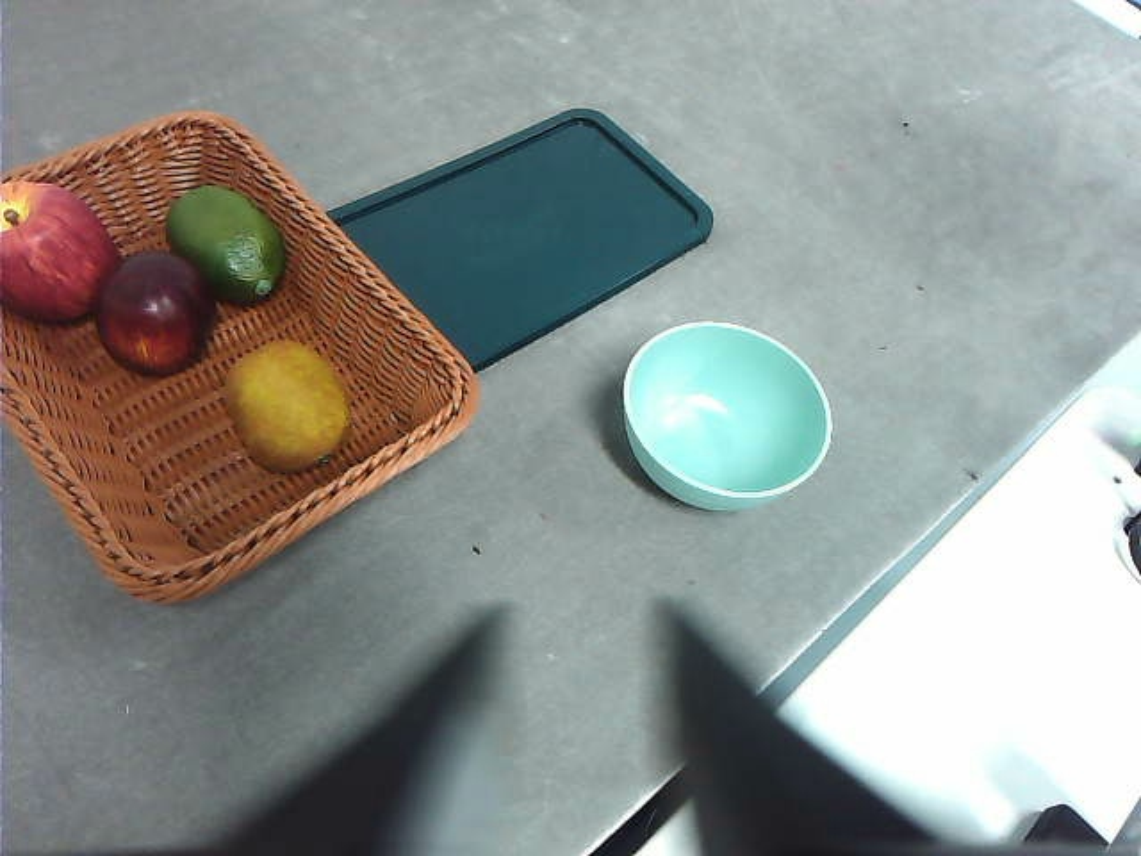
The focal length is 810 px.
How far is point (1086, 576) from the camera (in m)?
0.491
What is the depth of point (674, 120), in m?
0.680
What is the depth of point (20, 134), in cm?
56.6
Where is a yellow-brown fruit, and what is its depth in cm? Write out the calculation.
Location: (287, 403)
Edges: (260, 349), (317, 462)
Apparent size = √((317 − 260)² + (462 − 349)²) = 127 px
True size ≈ 6.6 cm
Depth = focal length × true size / apparent size = 810 × 6.6 / 127 = 42.1 cm
